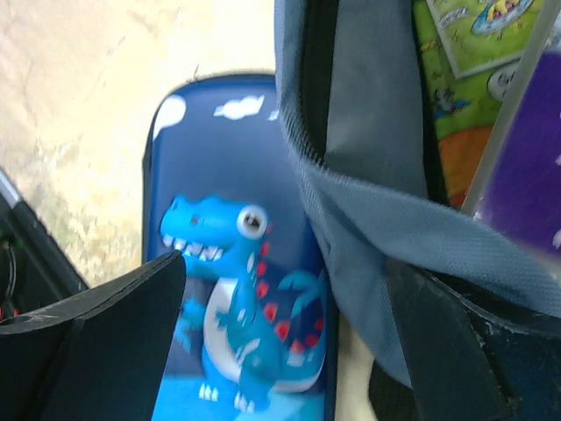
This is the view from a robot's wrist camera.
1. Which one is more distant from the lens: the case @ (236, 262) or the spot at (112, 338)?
The case @ (236, 262).
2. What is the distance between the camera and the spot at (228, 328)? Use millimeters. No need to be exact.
158 mm.
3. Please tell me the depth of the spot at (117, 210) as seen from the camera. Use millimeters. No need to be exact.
238 mm.
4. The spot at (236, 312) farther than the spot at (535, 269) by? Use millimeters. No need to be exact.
73 mm.
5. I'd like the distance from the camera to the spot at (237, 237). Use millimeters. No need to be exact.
161 mm.
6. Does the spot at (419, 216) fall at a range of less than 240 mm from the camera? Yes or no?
Yes.
